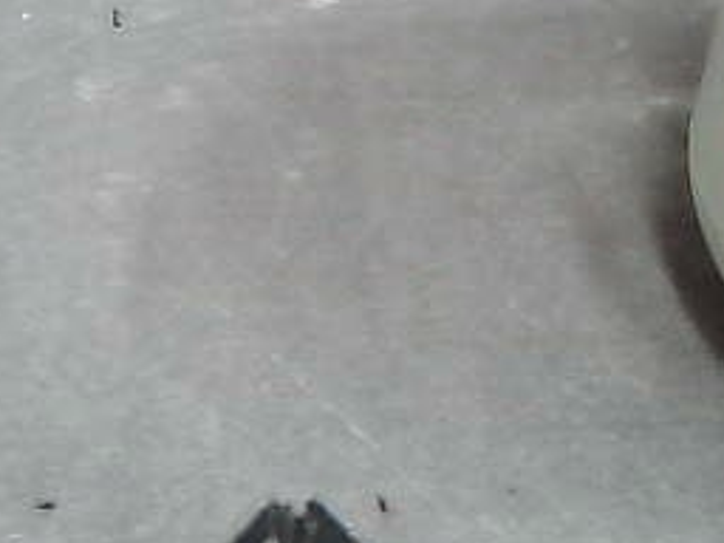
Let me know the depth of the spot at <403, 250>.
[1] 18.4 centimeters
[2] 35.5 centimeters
[2]
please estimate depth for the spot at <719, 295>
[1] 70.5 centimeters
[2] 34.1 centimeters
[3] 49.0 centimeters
[2]
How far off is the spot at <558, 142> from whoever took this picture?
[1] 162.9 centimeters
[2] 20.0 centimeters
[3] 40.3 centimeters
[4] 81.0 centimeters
[3]
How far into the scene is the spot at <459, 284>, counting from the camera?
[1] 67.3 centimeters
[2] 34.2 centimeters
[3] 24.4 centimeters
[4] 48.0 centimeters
[2]
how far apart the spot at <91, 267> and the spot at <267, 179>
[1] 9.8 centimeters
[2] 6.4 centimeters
[2]
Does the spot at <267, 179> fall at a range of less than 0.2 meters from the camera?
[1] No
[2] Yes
[1]
